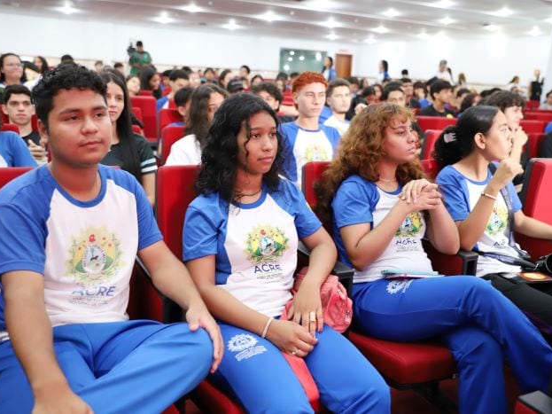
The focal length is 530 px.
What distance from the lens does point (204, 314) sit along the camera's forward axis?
1338 mm

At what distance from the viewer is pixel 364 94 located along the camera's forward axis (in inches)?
258

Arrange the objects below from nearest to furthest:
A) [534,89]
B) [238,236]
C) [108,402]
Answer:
[108,402] < [238,236] < [534,89]

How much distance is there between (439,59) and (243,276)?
21298mm

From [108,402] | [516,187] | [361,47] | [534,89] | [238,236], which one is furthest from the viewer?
[361,47]

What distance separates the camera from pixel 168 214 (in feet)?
5.71

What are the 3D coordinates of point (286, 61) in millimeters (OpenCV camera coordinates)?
(467, -6398, 23523)

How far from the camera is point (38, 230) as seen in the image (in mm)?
1239

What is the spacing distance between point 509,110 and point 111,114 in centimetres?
201

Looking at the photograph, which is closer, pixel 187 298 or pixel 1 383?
pixel 1 383

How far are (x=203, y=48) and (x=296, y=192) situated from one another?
21.2 metres

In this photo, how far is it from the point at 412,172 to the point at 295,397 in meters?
1.03

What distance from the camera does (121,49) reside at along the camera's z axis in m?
20.1

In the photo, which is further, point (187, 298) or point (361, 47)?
point (361, 47)

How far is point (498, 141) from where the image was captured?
2071 mm

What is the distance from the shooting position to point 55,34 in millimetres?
18950

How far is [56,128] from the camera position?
1271 mm

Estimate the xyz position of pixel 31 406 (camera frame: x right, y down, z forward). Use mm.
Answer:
(-489, 399, 1062)

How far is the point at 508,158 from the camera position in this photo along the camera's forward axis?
2.02m

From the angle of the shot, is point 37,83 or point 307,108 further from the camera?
point 307,108

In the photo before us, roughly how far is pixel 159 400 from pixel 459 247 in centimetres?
123

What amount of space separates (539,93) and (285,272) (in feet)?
46.8

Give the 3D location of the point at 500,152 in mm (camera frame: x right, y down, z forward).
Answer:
(863, -212, 2068)
